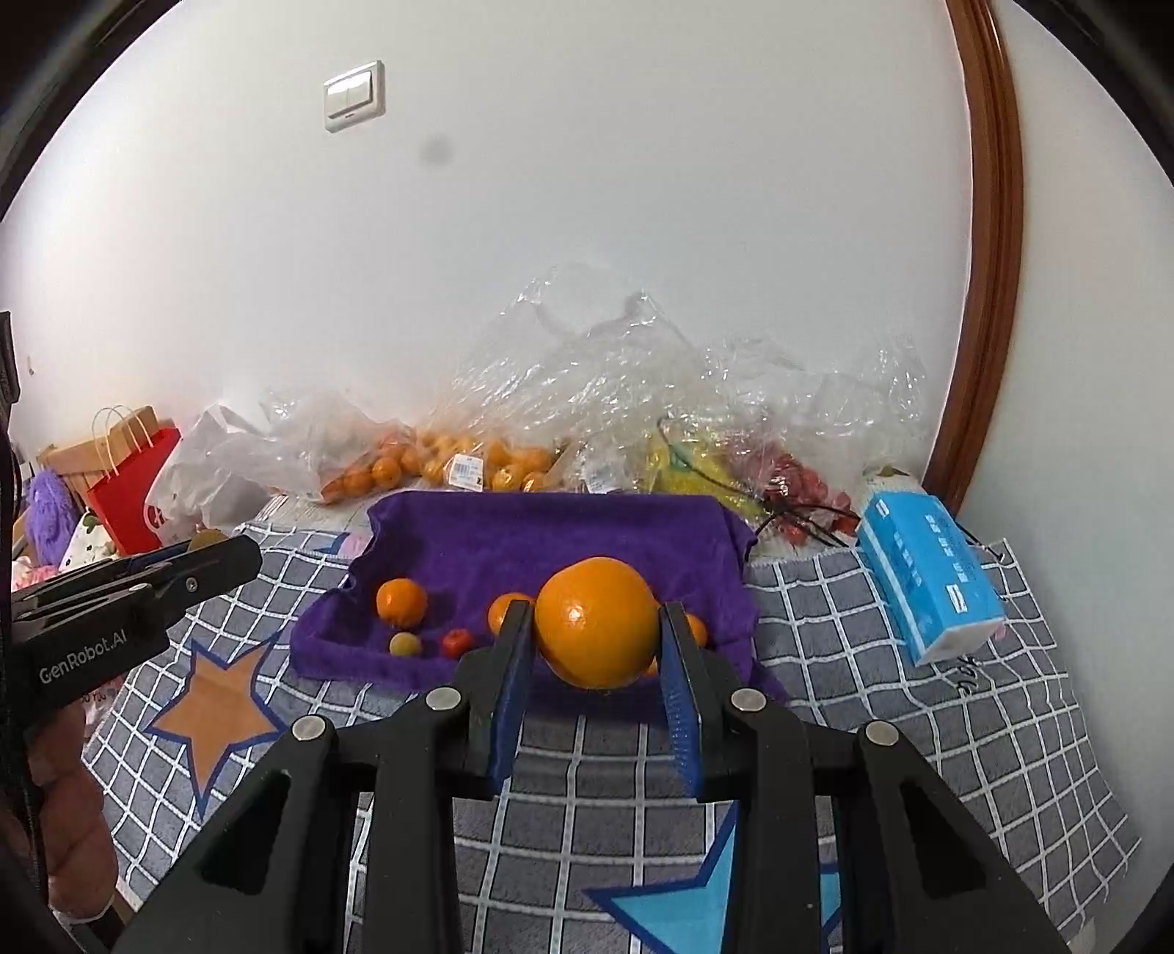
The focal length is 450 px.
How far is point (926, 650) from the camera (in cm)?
26.7
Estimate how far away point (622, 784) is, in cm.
24.0
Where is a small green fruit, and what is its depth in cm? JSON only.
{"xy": [406, 646], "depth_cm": 31.4}
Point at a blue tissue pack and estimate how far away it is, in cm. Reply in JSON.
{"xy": [928, 579], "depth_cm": 28.1}
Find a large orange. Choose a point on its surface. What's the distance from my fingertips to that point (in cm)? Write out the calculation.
Where the fingertips would meet: pixel (599, 624), depth ~ 12.9 cm
Large orange: pixel (596, 621), depth ~ 10.4 cm
Forward = object depth - fingertip depth = 10.4 - 12.9 = -2.5 cm
Right of the fingertips ~ -0.1 cm
Down from the fingertips ~ -0.8 cm
Straight-line distance = sqrt(forward**2 + right**2 + down**2) = sqrt((-2.5)**2 + (-0.1)**2 + (-0.8)**2) = 2.6 cm
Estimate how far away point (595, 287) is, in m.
0.47
